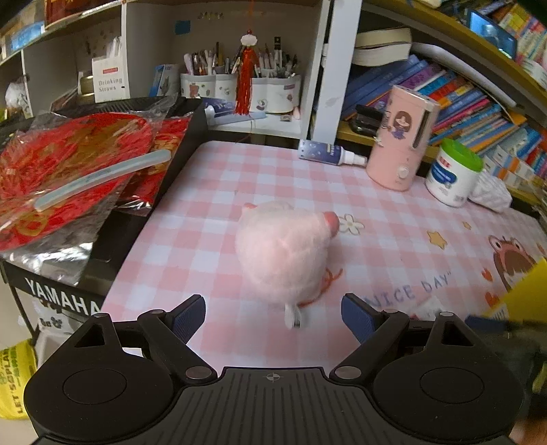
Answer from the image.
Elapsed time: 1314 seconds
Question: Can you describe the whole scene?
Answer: A black two-jaw gripper reaches over a table with a pink checked cloth, where a soft-looking, pale pink rounded object sits in the middle. Behind it are shelves with pens, books and containers. On the left, a black-framed rack holds shiny red plastic packaging.

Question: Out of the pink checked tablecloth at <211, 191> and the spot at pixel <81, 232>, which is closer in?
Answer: The spot at pixel <81, 232>

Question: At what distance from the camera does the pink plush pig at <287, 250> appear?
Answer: 18.4 cm

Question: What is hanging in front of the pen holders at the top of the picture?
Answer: A red tassel

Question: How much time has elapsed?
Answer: The elapsed time is 1314 seconds.

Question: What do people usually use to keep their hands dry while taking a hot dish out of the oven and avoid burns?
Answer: Oven mitts

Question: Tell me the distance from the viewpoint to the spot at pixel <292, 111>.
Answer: 58.5 cm

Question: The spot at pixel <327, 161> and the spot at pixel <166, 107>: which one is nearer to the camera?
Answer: The spot at pixel <166, 107>

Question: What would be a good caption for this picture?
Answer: A black gripper hovers over a pink checked table in a room full of books and stationery.

